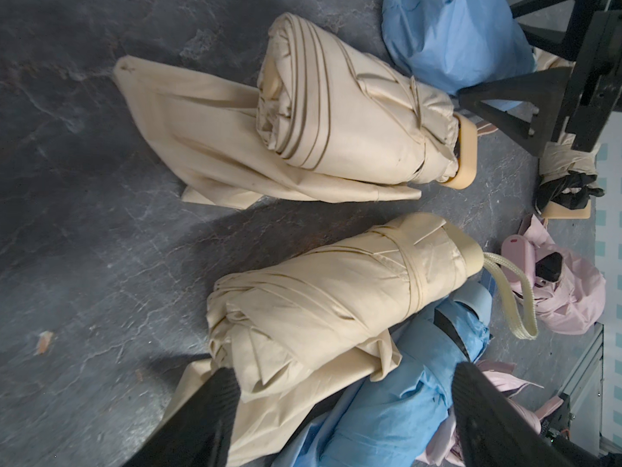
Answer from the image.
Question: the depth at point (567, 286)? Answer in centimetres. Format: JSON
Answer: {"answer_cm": 28.8}

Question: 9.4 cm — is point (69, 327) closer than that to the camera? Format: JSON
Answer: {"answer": false}

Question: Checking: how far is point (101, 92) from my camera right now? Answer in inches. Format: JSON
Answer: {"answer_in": 5.1}

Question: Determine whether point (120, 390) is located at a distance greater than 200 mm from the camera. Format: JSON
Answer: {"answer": false}

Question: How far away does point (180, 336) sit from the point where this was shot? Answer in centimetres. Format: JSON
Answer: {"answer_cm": 15.6}

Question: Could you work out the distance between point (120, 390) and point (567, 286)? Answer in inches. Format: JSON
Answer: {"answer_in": 15.5}

